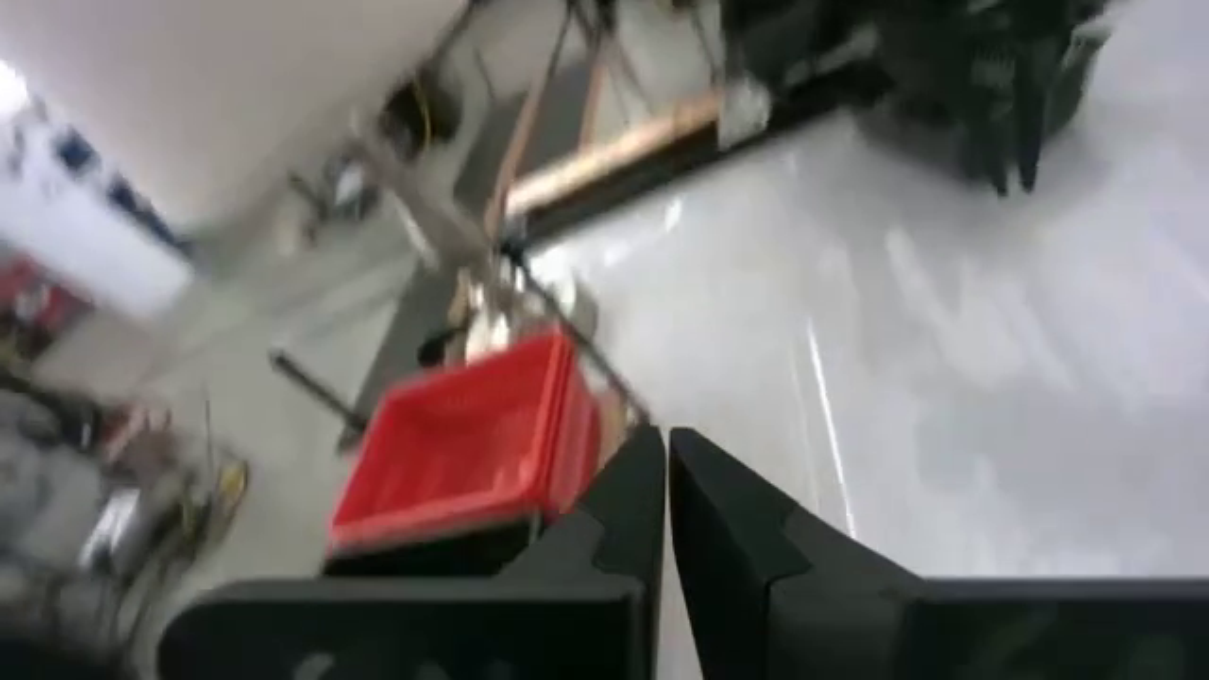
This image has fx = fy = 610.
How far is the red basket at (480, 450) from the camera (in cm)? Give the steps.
Real size ≈ 15.7 cm
Edge pixels: (361, 456), (597, 417)
Size in pixels = √((597 - 361)² + (456 - 417)²) = 239 px
Distance = focal length × real size / size in pixels = 610 × 15.7 / 239 = 40.1 cm
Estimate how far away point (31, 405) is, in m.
2.564
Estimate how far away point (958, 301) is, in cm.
37.0
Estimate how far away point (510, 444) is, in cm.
41.5
